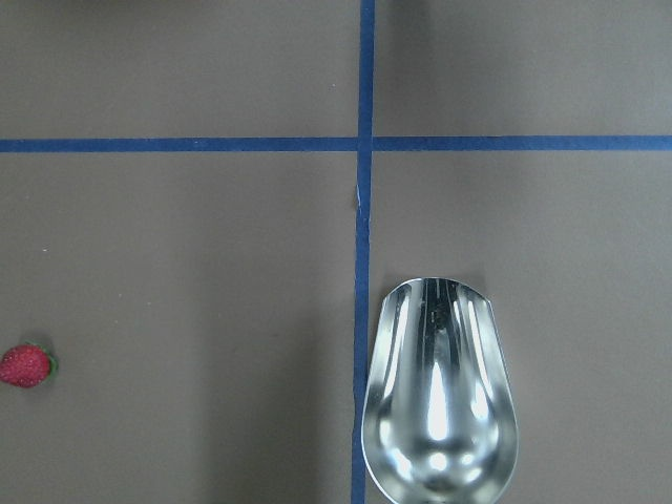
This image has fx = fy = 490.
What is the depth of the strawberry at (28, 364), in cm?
34.8
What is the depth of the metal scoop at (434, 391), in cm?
32.0
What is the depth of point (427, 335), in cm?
32.5
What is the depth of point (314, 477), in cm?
35.1
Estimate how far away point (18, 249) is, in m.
0.37
